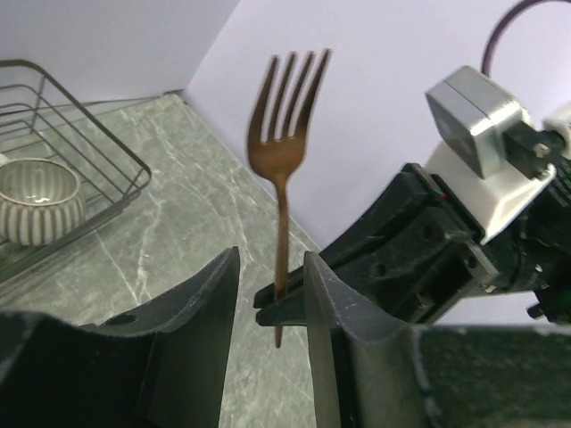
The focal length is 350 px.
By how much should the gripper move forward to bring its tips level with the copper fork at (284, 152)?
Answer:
Still 3.4cm.
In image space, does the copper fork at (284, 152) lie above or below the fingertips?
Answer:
The copper fork at (284, 152) appears above the fingertips in the photo.
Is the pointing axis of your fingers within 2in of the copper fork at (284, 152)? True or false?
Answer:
true
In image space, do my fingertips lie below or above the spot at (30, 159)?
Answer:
In the image, the fingertips are below the spot at (30, 159).
